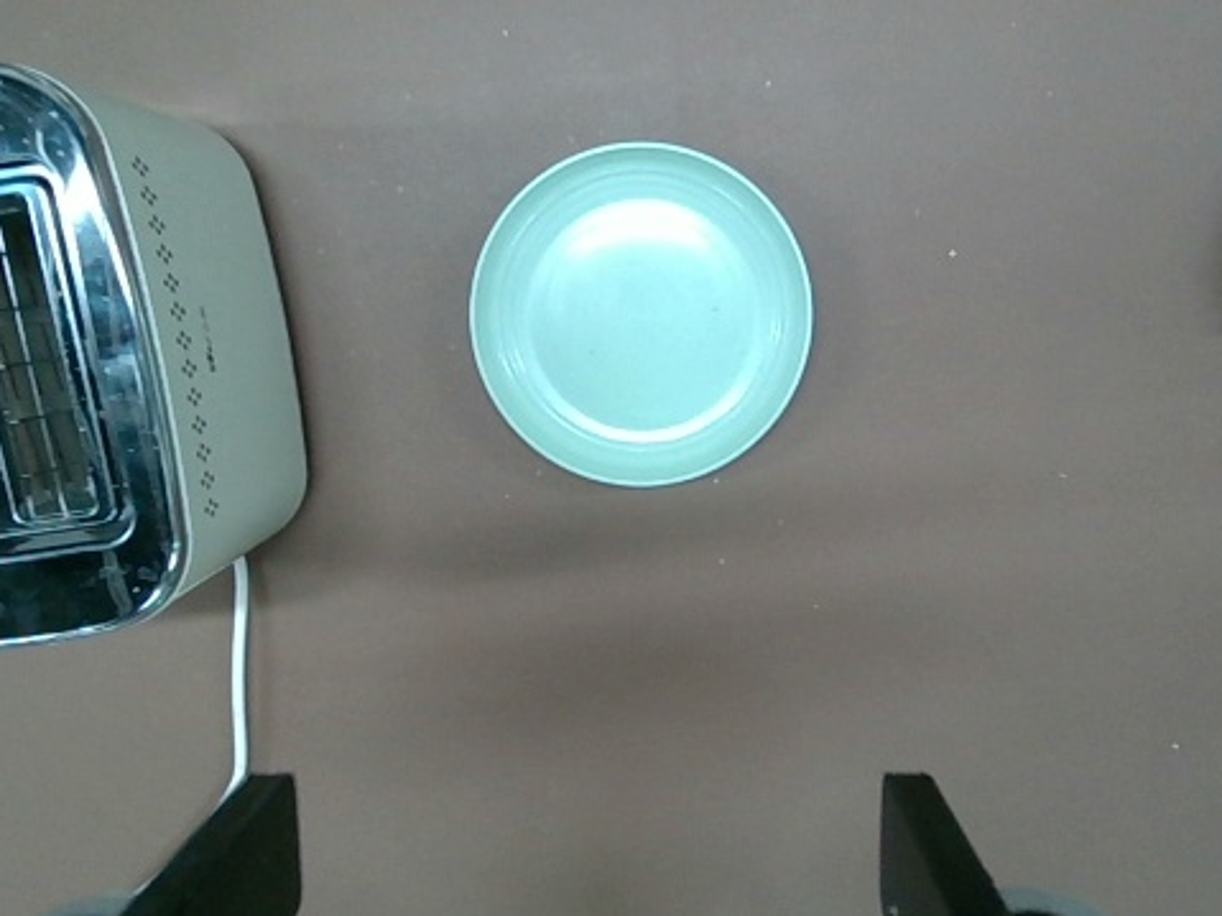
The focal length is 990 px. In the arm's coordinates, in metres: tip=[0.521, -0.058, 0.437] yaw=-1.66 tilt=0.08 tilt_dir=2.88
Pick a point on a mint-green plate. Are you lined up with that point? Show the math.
Mint-green plate: pixel (639, 287)
Where the gripper would land: (649, 399)
Gap right in the picture ~ -0.005 m
Gap up in the picture ~ 0.067 m
Picture right, in the arm's axes = (cos(yaw), sin(yaw)) = (cos(-1.66), sin(-1.66)) = (-0.089, -0.996)
Picture up, in the arm's axes = (-sin(yaw), cos(yaw)) = (0.996, -0.089)
Move = gap right * picture right + gap up * picture up = -0.005 * (-0.089, -0.996) + 0.067 * (0.996, -0.089) = (0.067, -0.001) m
Target = tip + move = (0.521, -0.058) + (0.067, -0.001) = (0.588, -0.059) m
Distance to move = sqrt(0.067**2 + (-0.001)**2) = 0.067 m
Lined up (within 0.02 m)? 0.067 >= 0.02, so no
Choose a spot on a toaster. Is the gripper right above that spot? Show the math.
Toaster: pixel (67, 419)
Where the gripper would land: (649, 399)
Gap right in the picture ~ -0.250 m
Gap up in the picture ~ 0.021 m, after correcting for the viewing angle (in raw pixels, the point is below the landing spot)
Picture right, in the arm's axes = (cos(yaw), sin(yaw)) = (cos(-1.66), sin(-1.66)) = (-0.089, -0.996)
Picture up, in the arm's axes = (-sin(yaw), cos(yaw)) = (0.996, -0.089)
Move = gap right * picture right + gap up * picture up = -0.250 * (-0.089, -0.996) + 0.021 * (0.996, -0.089) = (0.043, 0.247) m
Target = tip + move = (0.521, -0.058) + (0.043, 0.247) = (0.564, 0.189) m
Distance to move = sqrt(0.043**2 + 0.247**2) = 0.251 m
Lined up (within 0.02 m)? 0.251 >= 0.02, so no
